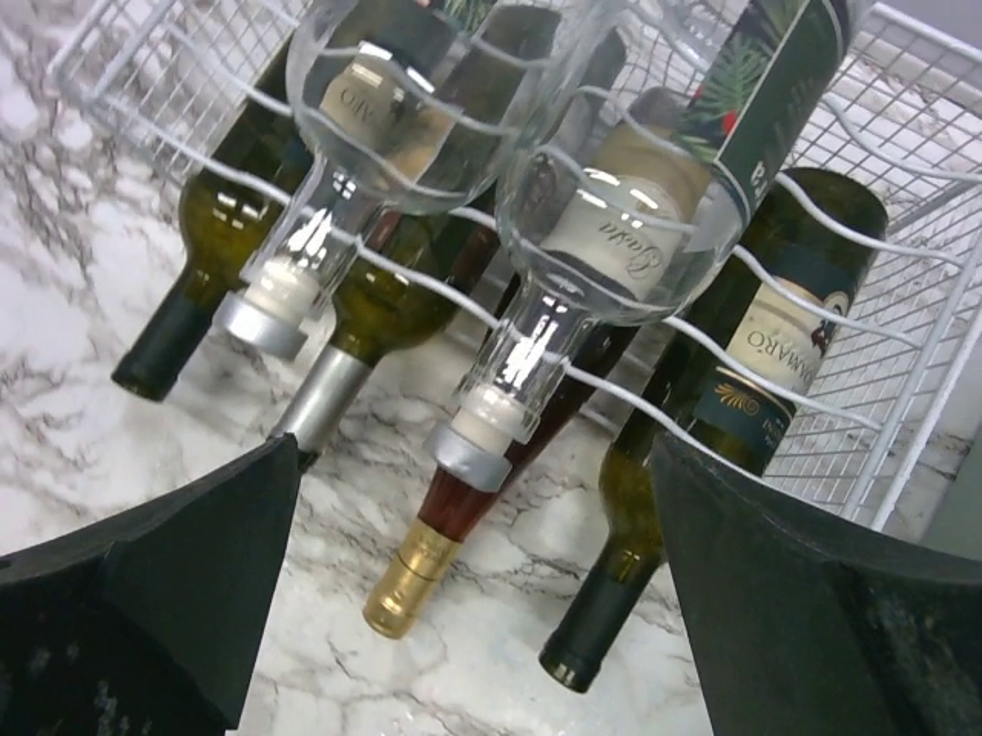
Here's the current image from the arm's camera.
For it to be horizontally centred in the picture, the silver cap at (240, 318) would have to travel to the right.
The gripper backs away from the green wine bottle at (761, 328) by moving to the left.
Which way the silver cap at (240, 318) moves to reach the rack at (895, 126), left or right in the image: right.
